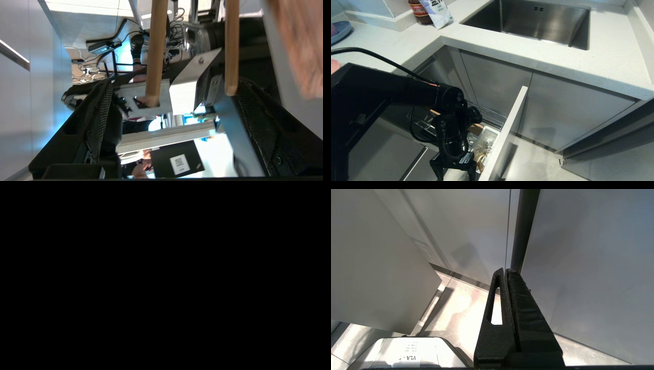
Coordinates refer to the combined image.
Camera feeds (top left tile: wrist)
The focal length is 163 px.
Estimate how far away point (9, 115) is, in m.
0.43
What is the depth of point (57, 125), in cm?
83.8
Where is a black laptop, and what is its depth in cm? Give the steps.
Pixel: (177, 160)
Edge pixels: (153, 166), (198, 155)
Apparent size = √((198 - 153)² + (166 - 155)²) = 46 px
Physical size ≈ 29.2 cm
Distance from the camera = focal length × physical size / apparent size = 163 × 29.2 / 46 = 103.5 cm
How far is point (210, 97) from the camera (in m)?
0.36
